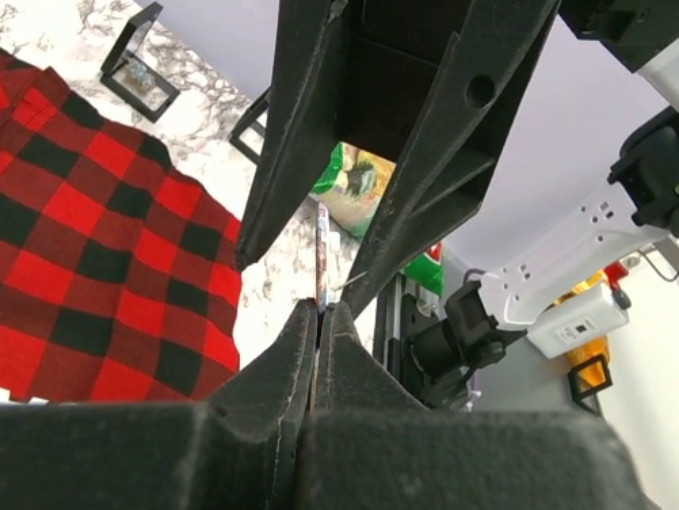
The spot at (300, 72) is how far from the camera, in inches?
Looks like 6.5 inches.
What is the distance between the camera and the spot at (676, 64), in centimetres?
The camera is 29.5 centimetres from the spot at (676, 64).
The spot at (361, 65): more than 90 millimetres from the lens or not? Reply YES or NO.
YES.
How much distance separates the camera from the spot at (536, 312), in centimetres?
The spot at (536, 312) sits about 56.5 centimetres away.
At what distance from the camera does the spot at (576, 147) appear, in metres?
Roughly 0.805 metres.
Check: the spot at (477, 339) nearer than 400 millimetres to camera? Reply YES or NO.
NO.
